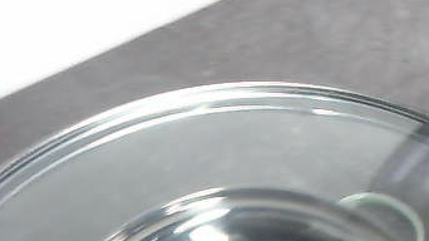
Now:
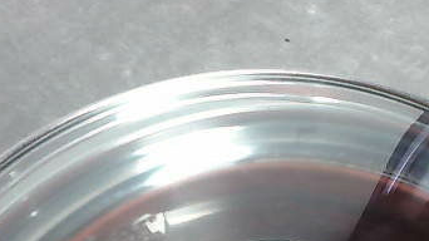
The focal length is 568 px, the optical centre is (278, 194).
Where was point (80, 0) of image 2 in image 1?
hidden
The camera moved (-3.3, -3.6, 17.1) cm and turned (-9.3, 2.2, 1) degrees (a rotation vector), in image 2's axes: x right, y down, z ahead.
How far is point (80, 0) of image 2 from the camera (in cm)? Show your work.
Match in image 1: hidden, so can't triangulate
Estimated depth ≈ 46.5 cm
